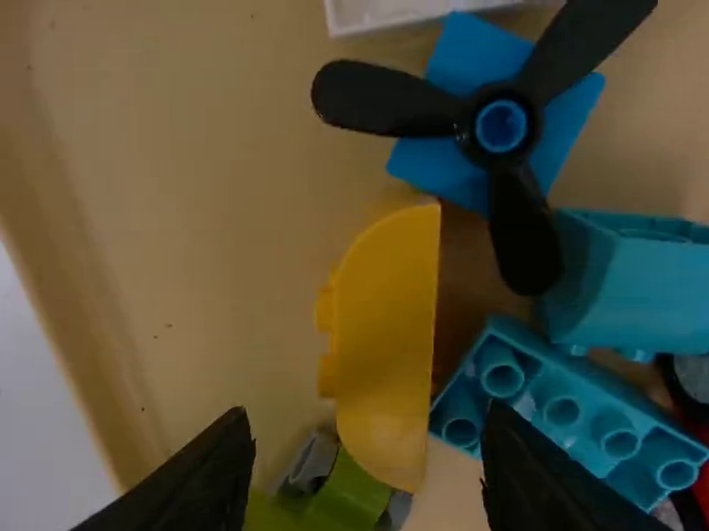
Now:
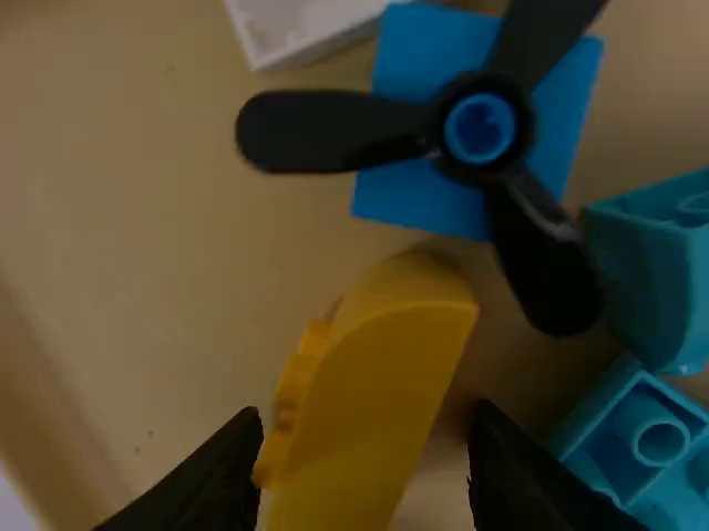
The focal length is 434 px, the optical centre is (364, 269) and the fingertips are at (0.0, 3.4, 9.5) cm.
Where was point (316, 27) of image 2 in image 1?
[388, 13]
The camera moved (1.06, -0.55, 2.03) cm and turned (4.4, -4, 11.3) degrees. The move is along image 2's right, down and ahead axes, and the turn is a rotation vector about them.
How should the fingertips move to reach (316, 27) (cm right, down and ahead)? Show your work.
Same point in image 1: (388, 13)
Lens distortion: small
Corrected for the turn = (388, 13) rotated by (-4.4, 4, -11.3) degrees = (371, 53)
Shift in x = 371 - 316 = 55 px
Pixels from centre = 371 - 364 = 7 px
Depth = (focal length * move right - pixels from centre * move ahead) / shift = (434 * 1.06 - 7 * 2.03) / 55 = (460.04 - 14.21) / 55 = 445.83 / 55 = 8.1 cm
Right of the camera = (x - centre x) * depth / focal length = (316 - 364) * 8.1 / 434 = -0.9 cm
Down from the camera = (y - centre y) * depth / focal length = (27 - 269) * 8.1 / 434 = -4.5 cm
From the fingertips = (right, down, depth) - fingertips = (-0.9, -4.5, 8.1) - (0.0, 3.4, 9.5) = (-0.9, -7.9, -1.4) cm
Between the fingers? no
